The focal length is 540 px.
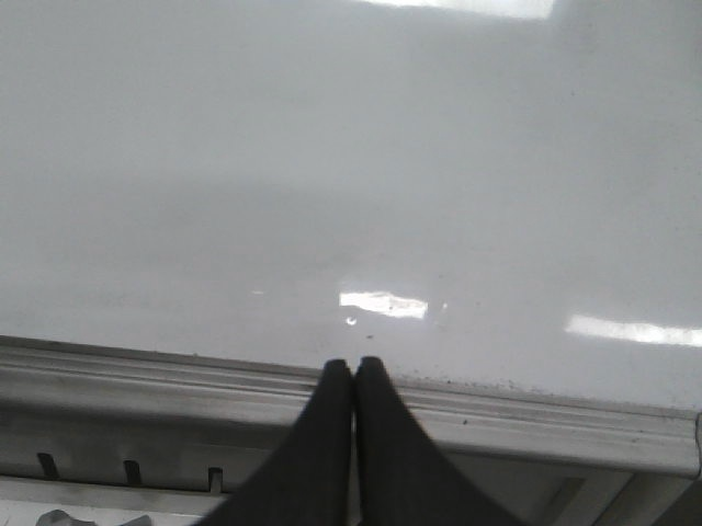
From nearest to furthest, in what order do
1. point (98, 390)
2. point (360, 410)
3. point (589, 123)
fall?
point (360, 410) → point (98, 390) → point (589, 123)

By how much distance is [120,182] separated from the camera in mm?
165

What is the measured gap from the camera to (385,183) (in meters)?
0.17

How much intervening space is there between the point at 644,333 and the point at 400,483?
0.464 feet

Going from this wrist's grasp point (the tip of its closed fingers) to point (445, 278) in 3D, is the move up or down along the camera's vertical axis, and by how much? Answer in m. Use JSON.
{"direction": "up", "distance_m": 0.023}

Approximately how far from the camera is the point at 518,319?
0.17m

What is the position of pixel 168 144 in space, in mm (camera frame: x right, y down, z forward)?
(-58, -33, 167)

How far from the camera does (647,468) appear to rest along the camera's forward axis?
6.70 inches

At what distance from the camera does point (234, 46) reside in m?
0.17

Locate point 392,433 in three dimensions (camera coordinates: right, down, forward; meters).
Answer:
(0.006, 0.028, 0.082)

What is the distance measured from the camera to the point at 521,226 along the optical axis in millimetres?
176

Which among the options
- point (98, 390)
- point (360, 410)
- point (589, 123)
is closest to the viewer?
point (360, 410)

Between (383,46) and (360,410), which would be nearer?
(360,410)

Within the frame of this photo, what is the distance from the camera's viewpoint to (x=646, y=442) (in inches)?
6.78

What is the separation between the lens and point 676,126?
0.18 metres

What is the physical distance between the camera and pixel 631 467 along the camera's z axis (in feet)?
0.56

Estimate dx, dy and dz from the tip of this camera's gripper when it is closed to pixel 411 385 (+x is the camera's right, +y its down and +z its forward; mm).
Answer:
(17, 11, 53)

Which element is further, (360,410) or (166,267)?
(166,267)

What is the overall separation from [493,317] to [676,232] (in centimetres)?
6.8

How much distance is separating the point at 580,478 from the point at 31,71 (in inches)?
8.45

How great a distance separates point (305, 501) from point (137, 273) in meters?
0.12

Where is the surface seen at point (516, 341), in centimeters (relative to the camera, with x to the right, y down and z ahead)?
(5.2, 2.9, 17.5)

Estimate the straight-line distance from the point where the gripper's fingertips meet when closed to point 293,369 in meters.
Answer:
0.06

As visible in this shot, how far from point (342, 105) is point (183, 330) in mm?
86

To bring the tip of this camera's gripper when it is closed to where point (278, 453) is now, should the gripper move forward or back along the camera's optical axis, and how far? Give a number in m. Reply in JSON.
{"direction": "back", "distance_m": 0.039}
